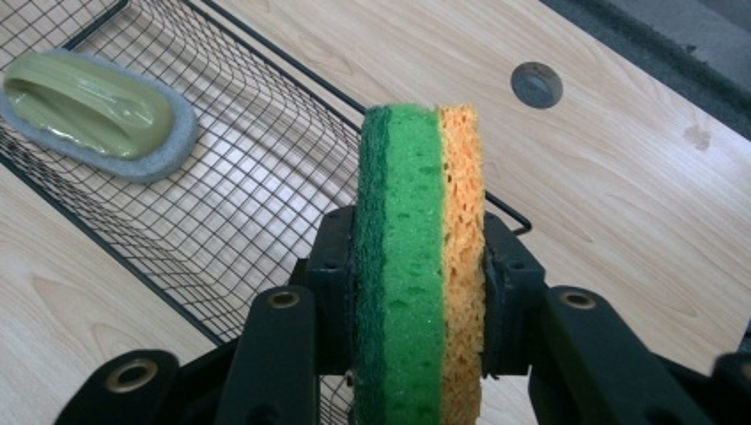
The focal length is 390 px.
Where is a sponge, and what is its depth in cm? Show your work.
Location: (418, 218)
Endpoints: (358, 263), (480, 263)
Apparent size = 480 - 358 = 122 px
Physical size ≈ 2.5 cm
Depth = focal length × physical size / apparent size = 390 × 2.5 / 122 = 8.0 cm
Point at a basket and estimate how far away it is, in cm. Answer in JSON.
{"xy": [208, 231], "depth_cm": 29.0}
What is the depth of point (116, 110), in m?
0.265
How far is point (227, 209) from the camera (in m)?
0.295
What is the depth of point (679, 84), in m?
1.107
